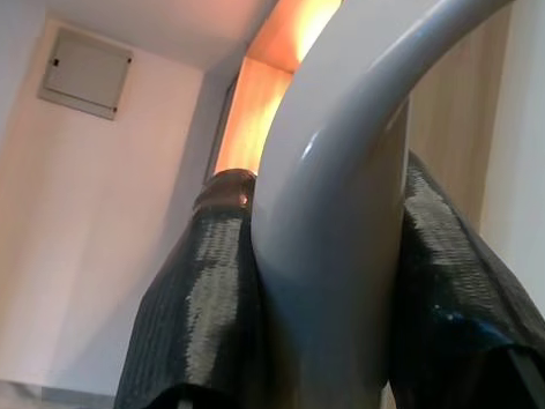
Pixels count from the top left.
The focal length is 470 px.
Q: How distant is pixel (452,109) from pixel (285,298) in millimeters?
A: Estimated: 952mm.
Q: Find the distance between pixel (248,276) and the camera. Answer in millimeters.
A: Maybe 64mm.
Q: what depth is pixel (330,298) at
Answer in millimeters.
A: It's roughly 61mm from the lens.
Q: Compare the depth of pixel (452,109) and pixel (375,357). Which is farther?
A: Probably pixel (452,109).
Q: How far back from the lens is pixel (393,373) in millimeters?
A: The camera is 67mm from pixel (393,373).
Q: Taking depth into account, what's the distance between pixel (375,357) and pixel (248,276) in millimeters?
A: I'd say 23mm.
